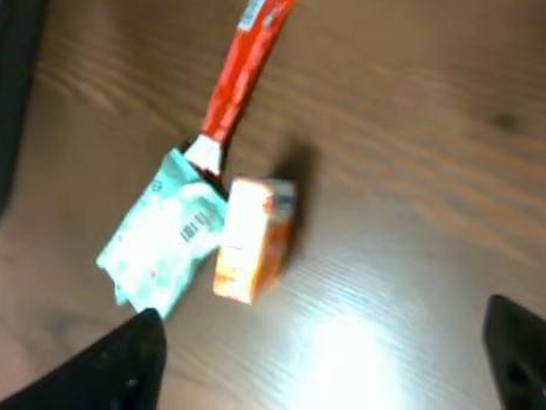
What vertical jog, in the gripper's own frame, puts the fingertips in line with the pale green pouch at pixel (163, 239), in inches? Down: 3.2 in
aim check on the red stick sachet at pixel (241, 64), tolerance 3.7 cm No
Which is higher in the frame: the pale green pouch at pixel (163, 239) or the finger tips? The pale green pouch at pixel (163, 239)
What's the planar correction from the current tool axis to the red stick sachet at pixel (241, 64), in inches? Left: 2.2 in, up: 1.6 in
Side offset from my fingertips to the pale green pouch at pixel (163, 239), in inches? Left: 4.6 in
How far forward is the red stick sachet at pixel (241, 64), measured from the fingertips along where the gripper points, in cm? Around 22.3 cm
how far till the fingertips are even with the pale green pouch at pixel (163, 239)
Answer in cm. Around 17.8 cm
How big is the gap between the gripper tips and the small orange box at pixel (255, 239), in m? Around 0.142 m
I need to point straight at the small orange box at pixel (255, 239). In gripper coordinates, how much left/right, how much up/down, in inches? Left: 1.4 in, down: 2.0 in
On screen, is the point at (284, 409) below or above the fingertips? Below
